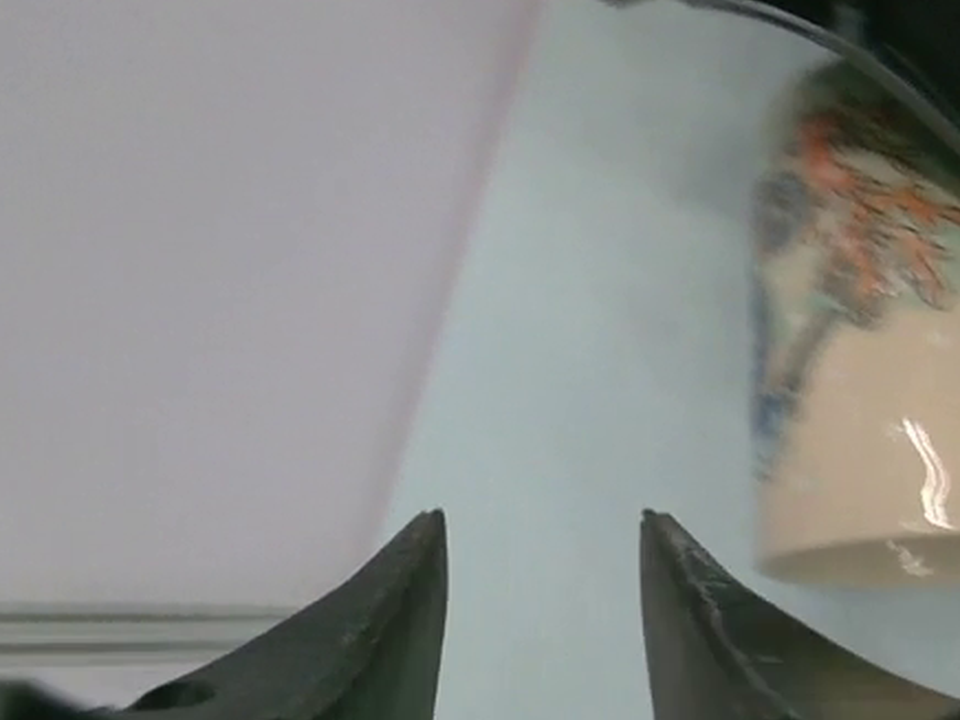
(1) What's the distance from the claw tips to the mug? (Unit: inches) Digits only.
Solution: 4.0
